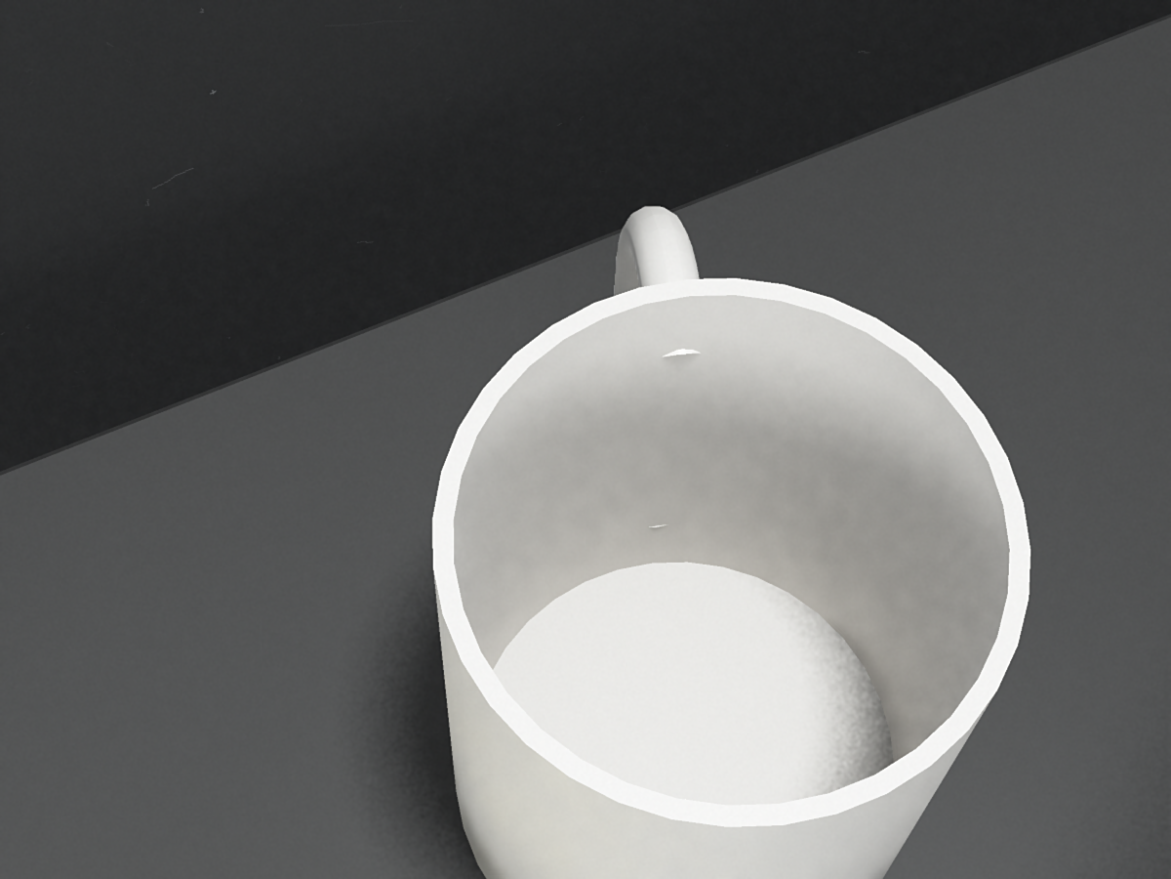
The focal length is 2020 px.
Give an estimate of the distance between the mug seen at (717,583) and the spot at (827,710). [cm]
3.3 centimeters.
Please tell me the depth of the spot at (897,384) as seen from the camera. [cm]
31.6 centimeters.
Of the spot at (662,840) and the mug seen at (717,583), which sits deeper in the scene?
The mug seen at (717,583).
From the spot at (662,840), how far is the spot at (760,92)? [cm]
32.0 centimeters.
How far does the spot at (760,92) lie from the point of view of this shot? [cm]
56.3 centimeters.
